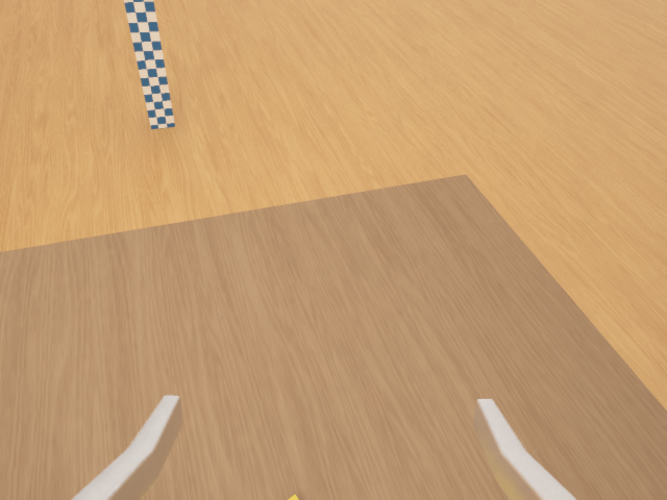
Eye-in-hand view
the point at 454,413 z-depth (centimeters) = 39.7
sensor-to-point at 295,276 distance (centimeters) = 48.3
depth at the point at 428,108 (centimeters) = 250.4
estimated 3D distance, the point at 245,495 to the point at 454,413 (centimeters) = 17.7
lens-to-point at 495,306 distance (centimeters) = 47.9
distance the point at 295,276 to the point at 167,378 (centimeters) = 15.4
the point at 39,450 z distance from camera (centimeters) = 34.9
estimated depth of the point at 245,495 (centimeters) = 34.0
